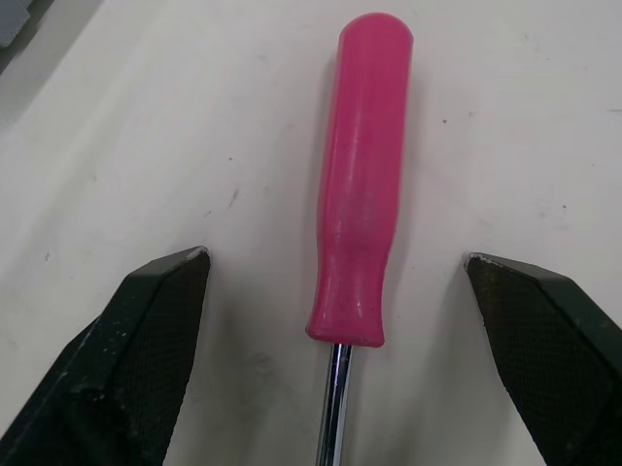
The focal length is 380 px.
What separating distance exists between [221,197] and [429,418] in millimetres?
81

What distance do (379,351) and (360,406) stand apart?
1.4 centimetres

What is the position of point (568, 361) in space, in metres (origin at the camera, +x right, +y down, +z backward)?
(0.044, 0.021, -0.063)

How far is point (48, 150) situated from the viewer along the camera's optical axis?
4.47 inches

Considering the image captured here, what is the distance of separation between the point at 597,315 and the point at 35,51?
0.168 metres

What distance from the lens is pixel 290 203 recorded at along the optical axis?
109mm

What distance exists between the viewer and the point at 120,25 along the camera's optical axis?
12.5cm

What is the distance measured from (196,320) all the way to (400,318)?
0.053 m

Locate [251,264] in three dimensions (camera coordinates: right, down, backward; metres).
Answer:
(-0.016, 0.007, -0.104)

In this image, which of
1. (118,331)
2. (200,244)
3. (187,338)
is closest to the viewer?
(118,331)

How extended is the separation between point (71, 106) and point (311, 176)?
0.079m

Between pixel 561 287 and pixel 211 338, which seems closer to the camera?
pixel 561 287

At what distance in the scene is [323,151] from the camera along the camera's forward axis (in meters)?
0.112

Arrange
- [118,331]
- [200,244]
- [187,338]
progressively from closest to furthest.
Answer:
[118,331]
[187,338]
[200,244]

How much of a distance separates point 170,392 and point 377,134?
7.4cm

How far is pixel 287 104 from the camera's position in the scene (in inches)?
4.57

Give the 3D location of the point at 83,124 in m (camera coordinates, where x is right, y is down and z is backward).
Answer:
(-0.070, -0.035, -0.116)

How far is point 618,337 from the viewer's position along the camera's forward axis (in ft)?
0.199

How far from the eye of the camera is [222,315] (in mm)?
101

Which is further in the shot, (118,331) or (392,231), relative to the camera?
(392,231)

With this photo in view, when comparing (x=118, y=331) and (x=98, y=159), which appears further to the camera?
(x=98, y=159)

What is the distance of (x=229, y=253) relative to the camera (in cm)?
10.5

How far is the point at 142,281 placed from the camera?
71 millimetres
